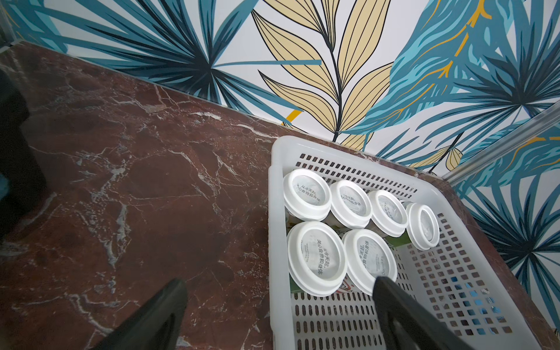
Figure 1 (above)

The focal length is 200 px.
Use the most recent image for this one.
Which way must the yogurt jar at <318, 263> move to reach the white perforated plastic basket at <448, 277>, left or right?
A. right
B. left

A. right

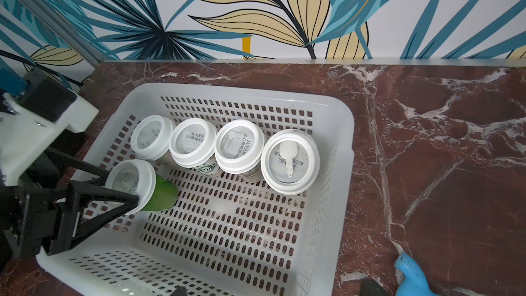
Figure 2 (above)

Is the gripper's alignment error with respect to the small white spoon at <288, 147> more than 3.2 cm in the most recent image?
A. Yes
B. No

B. No

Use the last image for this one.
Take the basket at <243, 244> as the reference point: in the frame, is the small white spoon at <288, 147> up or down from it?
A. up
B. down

A. up

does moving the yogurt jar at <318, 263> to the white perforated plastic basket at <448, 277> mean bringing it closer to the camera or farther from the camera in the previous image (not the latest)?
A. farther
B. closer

A. farther

